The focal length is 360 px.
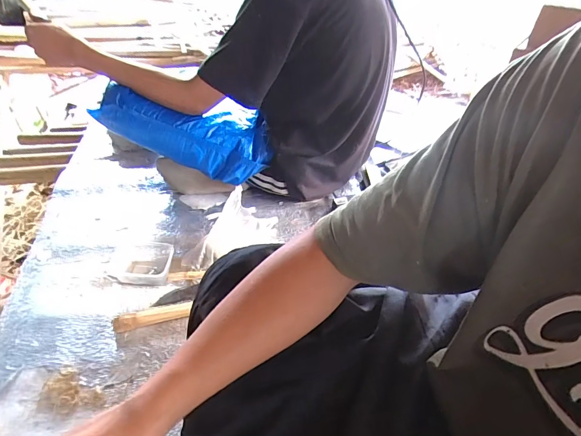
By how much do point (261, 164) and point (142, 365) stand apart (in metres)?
0.469

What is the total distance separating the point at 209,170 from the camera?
0.830 meters

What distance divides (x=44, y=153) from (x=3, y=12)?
2.730ft

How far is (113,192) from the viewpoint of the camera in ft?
2.927

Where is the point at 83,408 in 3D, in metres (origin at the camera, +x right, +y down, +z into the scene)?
(-0.293, 0.270, 0.508)

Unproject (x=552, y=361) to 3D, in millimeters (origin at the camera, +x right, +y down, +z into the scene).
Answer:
(193, 106, 265)

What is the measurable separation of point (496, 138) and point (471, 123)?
24 mm

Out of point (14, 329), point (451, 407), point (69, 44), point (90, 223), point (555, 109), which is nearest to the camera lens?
point (555, 109)

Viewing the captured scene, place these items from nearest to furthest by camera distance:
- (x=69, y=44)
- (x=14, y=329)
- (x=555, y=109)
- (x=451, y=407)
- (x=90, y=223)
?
(x=555, y=109)
(x=451, y=407)
(x=14, y=329)
(x=69, y=44)
(x=90, y=223)

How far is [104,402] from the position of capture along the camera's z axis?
1.695 feet

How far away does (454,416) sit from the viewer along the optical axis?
314mm

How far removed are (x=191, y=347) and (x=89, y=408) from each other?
303mm

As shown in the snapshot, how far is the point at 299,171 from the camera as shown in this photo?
0.816 meters

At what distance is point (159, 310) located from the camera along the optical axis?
2.029ft

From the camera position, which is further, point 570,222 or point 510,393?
point 510,393

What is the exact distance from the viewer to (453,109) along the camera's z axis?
1.647 meters

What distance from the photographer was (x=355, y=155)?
0.847 meters

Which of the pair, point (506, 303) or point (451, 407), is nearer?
point (506, 303)

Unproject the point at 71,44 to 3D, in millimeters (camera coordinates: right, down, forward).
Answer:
(-428, -339, 703)

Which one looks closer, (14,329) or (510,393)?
(510,393)

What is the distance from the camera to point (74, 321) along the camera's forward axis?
24.12 inches

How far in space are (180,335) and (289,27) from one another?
52.8 cm

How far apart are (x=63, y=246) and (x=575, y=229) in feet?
2.723
